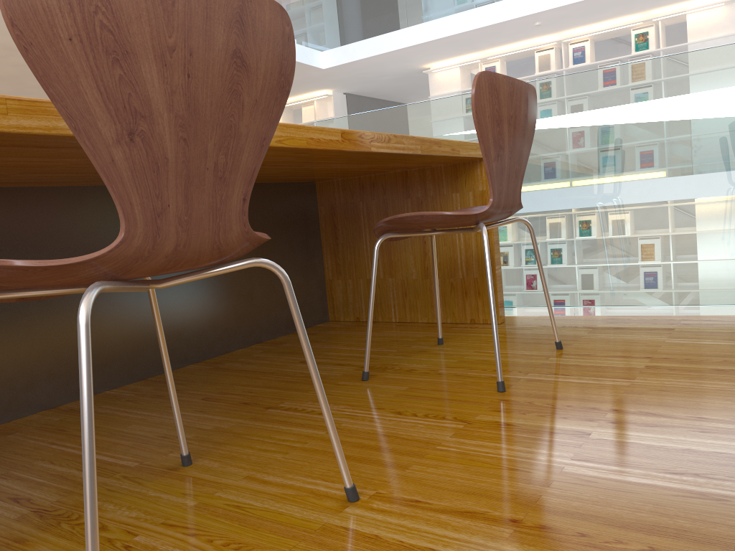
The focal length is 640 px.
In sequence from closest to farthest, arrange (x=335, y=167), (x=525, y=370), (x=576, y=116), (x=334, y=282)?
(x=525, y=370) < (x=335, y=167) < (x=576, y=116) < (x=334, y=282)

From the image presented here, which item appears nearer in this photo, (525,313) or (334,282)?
(334,282)

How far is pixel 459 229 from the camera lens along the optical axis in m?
1.60

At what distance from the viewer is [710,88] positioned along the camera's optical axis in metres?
1.87

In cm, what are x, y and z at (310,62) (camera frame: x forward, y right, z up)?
(804, -72, 270)

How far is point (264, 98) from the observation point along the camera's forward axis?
807 mm

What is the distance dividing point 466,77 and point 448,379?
25.5ft

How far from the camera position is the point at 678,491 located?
33.7 inches

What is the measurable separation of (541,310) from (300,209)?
528 cm

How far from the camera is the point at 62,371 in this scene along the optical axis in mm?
1630

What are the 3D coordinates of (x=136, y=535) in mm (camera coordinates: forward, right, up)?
(878, -318, -359)

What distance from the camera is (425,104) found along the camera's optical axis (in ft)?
7.59

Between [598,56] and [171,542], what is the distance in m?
10.1

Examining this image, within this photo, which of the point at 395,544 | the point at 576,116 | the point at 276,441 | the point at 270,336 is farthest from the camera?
the point at 270,336

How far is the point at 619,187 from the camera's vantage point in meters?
2.03

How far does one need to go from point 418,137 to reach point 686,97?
85cm

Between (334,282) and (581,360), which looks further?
(334,282)

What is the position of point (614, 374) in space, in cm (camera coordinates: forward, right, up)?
(144, 56, -22)

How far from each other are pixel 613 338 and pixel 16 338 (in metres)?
1.56

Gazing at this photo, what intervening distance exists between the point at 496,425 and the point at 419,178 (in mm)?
1237

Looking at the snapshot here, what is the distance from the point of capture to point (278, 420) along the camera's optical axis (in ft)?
4.36

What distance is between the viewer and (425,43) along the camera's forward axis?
7.44 metres

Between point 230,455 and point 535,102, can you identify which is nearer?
point 230,455
